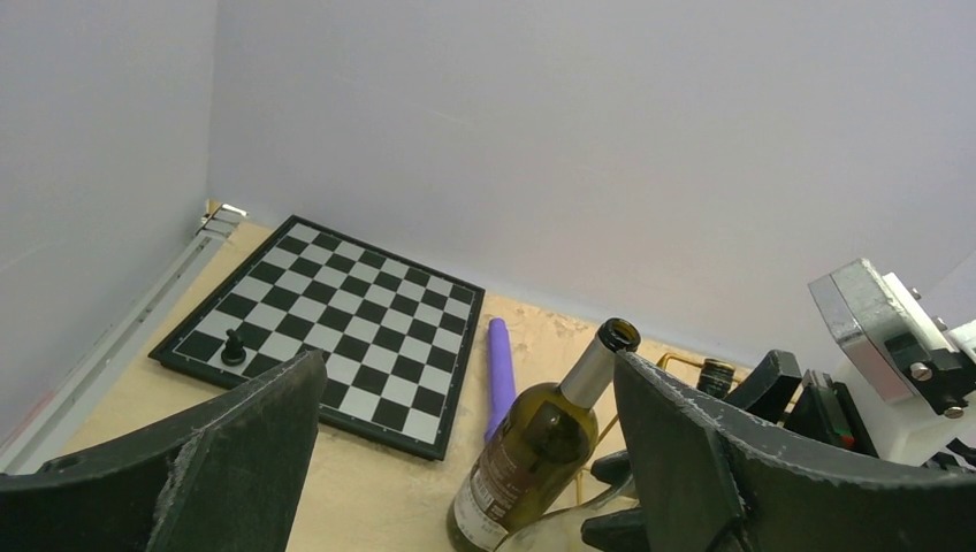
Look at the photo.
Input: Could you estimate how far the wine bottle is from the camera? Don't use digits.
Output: thirty-seven centimetres
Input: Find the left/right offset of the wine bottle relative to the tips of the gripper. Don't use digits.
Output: right: four centimetres
